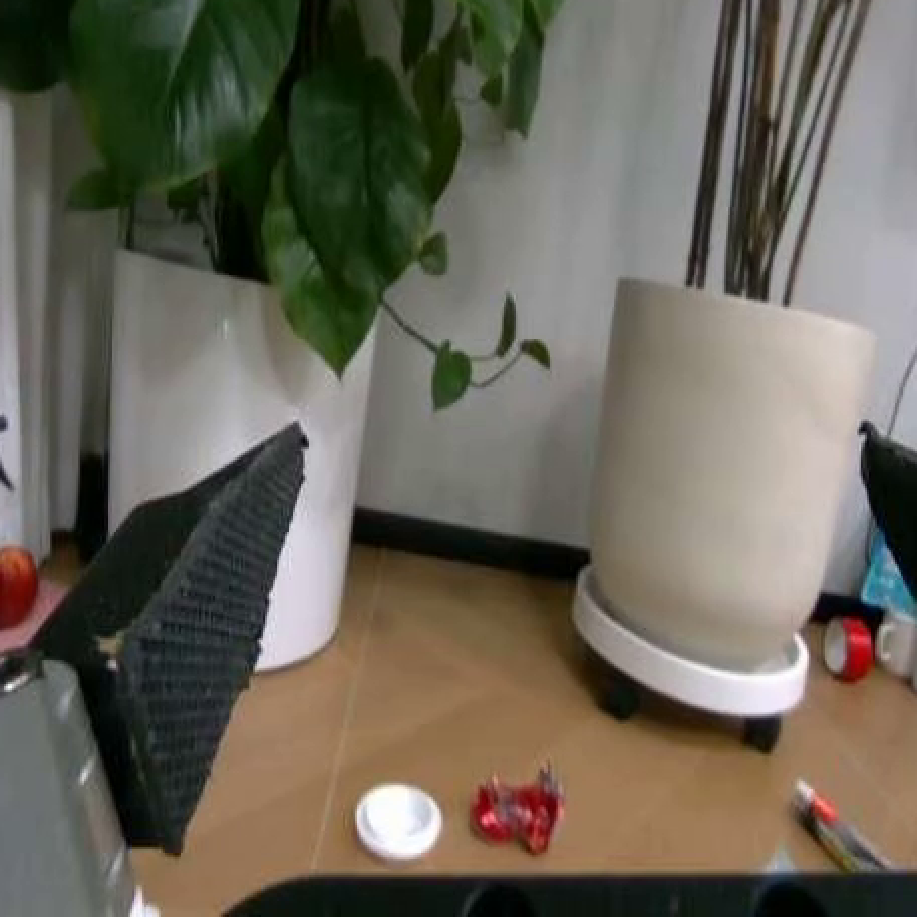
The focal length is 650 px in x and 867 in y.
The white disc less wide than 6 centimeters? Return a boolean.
False
